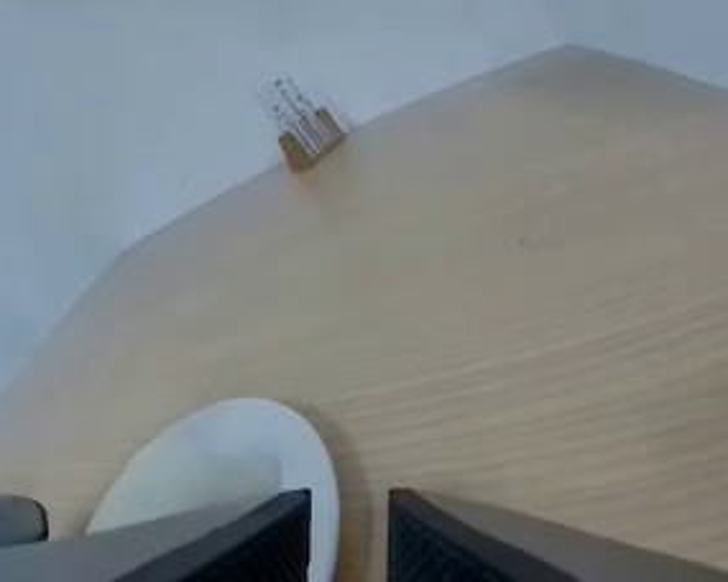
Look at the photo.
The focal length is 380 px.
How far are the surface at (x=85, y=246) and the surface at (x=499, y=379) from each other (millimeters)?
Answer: The direct distance between the surface at (x=85, y=246) and the surface at (x=499, y=379) works out to 936 mm.
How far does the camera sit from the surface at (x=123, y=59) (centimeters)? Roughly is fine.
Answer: Along the camera's viewing axis, the surface at (x=123, y=59) is 54 cm out.
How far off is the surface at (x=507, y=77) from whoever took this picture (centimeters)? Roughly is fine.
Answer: From where the picture was taken, the surface at (x=507, y=77) is about 46 cm away.
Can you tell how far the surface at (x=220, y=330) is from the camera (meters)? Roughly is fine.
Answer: In this image, the depth of the surface at (x=220, y=330) is roughly 0.29 m.
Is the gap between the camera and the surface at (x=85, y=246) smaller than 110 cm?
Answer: yes
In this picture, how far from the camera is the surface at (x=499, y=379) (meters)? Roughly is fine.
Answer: The estimated depth of the surface at (x=499, y=379) from the camera is 0.15 m.
